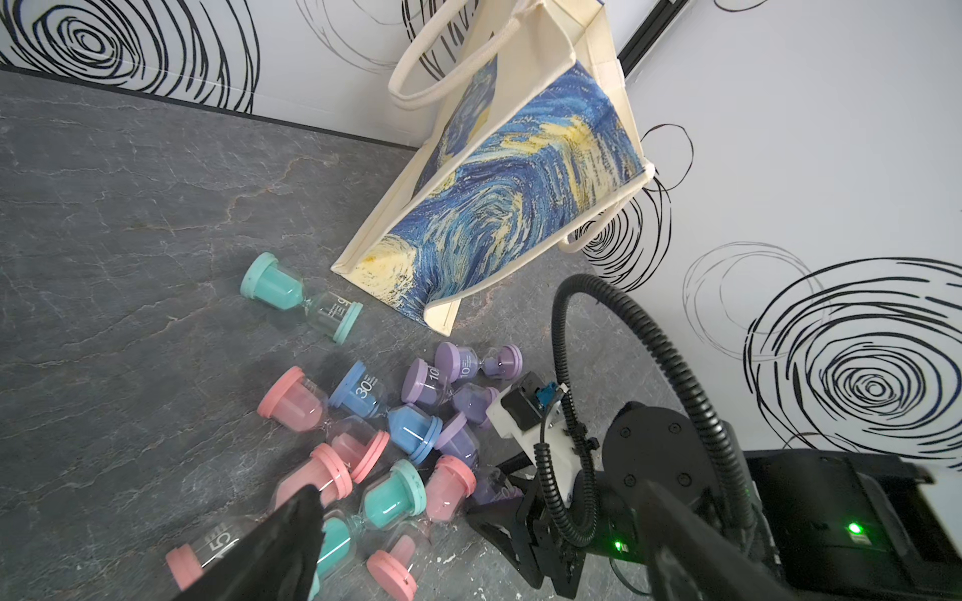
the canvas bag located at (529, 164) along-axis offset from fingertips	25.6 centimetres
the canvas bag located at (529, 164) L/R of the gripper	right
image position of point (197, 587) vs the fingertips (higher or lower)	lower
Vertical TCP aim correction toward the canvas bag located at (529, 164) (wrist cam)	up
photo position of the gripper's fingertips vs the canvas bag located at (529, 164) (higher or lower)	lower
